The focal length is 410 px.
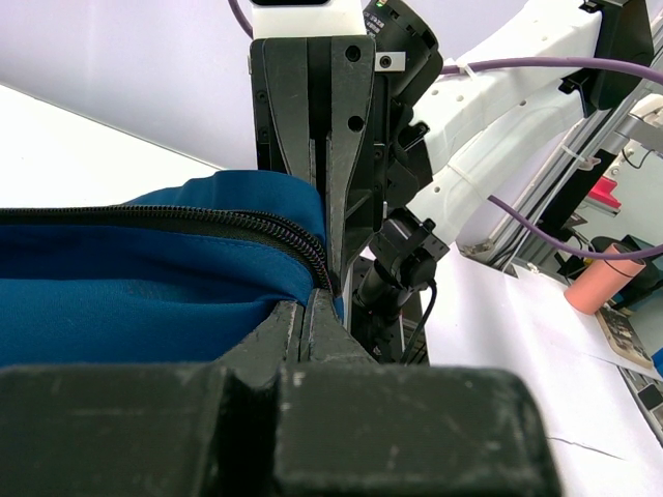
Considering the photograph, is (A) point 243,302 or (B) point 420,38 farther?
(B) point 420,38

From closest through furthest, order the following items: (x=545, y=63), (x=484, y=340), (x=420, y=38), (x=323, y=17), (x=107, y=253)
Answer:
(x=107, y=253)
(x=323, y=17)
(x=420, y=38)
(x=545, y=63)
(x=484, y=340)

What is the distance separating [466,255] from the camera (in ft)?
2.622

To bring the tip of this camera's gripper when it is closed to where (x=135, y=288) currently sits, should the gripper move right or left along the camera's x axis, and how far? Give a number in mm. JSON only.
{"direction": "left", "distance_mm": 63}

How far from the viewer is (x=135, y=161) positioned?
0.617m

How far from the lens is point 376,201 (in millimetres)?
225

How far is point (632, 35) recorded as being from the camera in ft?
1.149

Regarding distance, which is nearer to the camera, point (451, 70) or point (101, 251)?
point (101, 251)

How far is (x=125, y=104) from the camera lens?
701mm

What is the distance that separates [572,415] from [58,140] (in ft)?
2.680

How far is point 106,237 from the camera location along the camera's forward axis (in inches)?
5.93

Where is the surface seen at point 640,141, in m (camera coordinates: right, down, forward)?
(0.498, -0.175, 0.632)

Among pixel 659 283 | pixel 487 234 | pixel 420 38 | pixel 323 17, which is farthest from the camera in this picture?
pixel 659 283

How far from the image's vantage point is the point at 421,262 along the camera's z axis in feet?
1.461

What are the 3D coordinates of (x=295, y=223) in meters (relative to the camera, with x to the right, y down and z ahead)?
(-0.011, -0.011, 0.155)

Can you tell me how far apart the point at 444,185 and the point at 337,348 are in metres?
0.386

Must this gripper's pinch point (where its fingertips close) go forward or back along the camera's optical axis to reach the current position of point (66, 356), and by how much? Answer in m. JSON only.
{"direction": "back", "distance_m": 0.020}

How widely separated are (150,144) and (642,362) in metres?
0.929

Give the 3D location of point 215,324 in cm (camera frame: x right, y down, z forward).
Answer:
(-3.6, 2.4, 13.6)

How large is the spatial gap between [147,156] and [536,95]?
54.4 centimetres

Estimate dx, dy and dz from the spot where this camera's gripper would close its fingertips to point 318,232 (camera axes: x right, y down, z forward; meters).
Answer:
(0.003, -0.025, 0.011)

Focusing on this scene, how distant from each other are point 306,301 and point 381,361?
0.370 meters

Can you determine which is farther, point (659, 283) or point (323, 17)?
point (659, 283)

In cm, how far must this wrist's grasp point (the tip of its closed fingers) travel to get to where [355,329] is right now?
35.7

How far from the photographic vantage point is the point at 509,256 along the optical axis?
30.95 inches

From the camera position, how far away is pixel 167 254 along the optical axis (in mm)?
148

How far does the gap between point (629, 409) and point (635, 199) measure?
3.377ft
